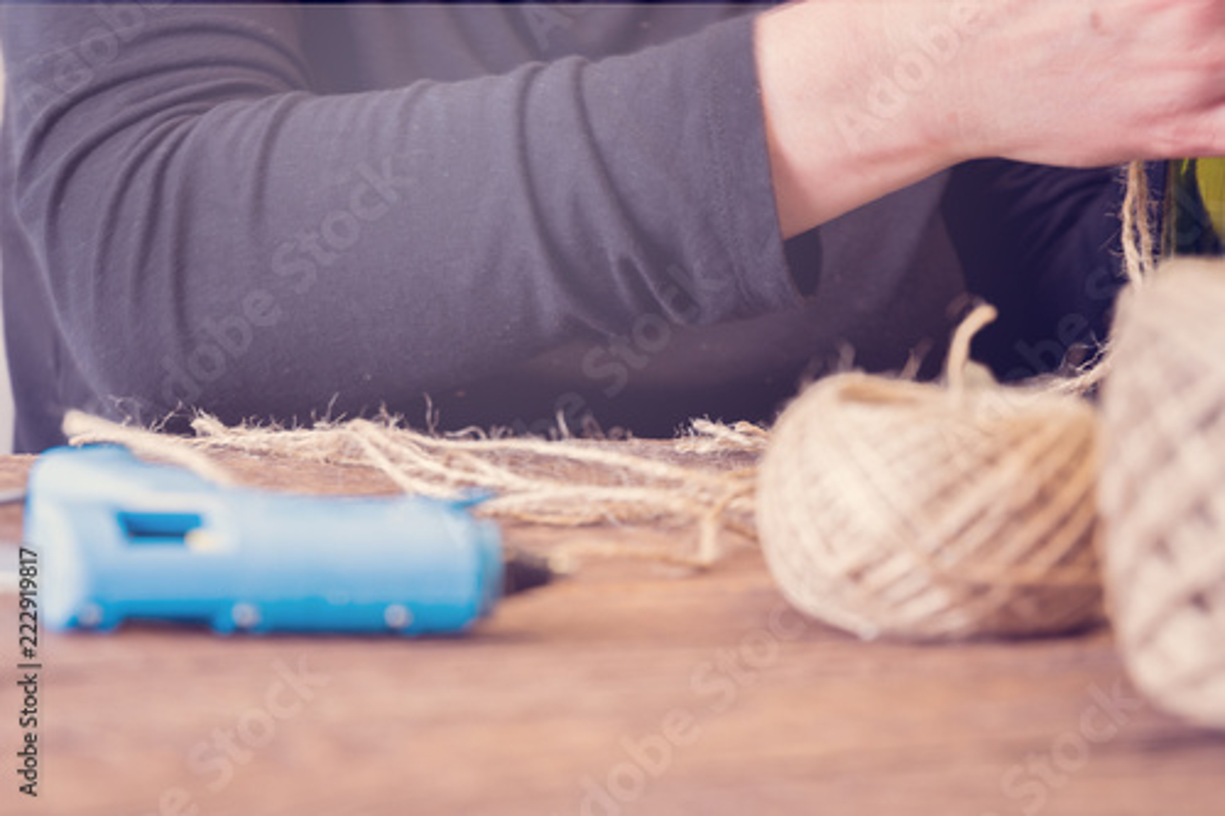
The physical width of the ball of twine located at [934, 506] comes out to 9.9 cm.
